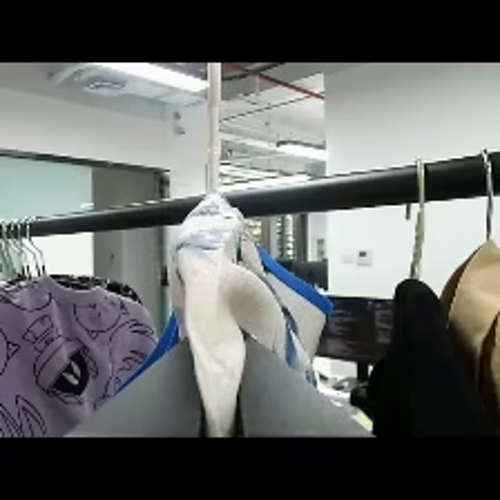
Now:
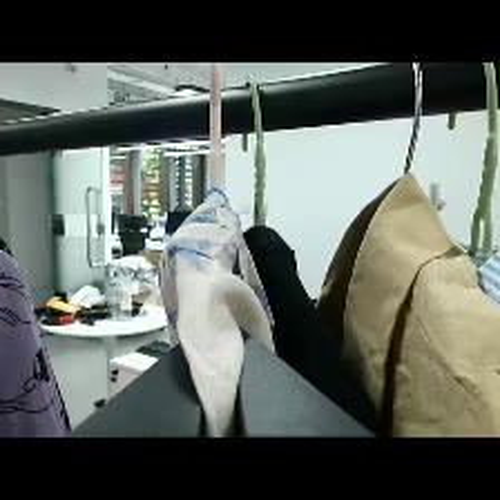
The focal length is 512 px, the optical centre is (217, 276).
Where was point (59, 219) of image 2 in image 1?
[164, 271]
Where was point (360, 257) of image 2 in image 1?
[454, 306]
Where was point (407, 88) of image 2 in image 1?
[485, 173]
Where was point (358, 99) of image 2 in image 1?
[445, 181]
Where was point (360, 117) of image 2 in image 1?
[448, 194]
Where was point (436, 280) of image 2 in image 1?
out of view
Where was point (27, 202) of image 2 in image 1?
[139, 254]
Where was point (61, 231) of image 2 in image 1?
[168, 281]
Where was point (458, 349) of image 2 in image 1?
out of view
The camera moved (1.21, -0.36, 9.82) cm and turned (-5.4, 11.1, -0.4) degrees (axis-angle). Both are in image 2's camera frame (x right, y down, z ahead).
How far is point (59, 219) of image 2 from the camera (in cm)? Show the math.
In image 1: (164, 271)
Lens distortion: small
With the camera's turn undone = (164, 271) rotated by (5.4, -11.1, 0.4) degrees = (60, 220)
Disparity in x = 60 - 59 = 1 px, too small to triangulate
Depth ~ 530.2 cm
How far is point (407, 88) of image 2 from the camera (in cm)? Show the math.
In image 1: (485, 173)
Lens distortion: small
With the camera's turn undone = (485, 173) rotated by (5.4, -11.1, 0.4) degrees = (374, 133)
Disparity in y = 133 - 88 = 45 px
Pixels from centre = 133 - 276 = -143 px
Depth = (focal length * move down - pixels from centre * move ahead) / disparity = (512 * (-0.36) - (-143) * 9.82) / 45 = (-184.32 - (-1404.26)) / 45 = 1219.94 / 45 = 27.1 cm
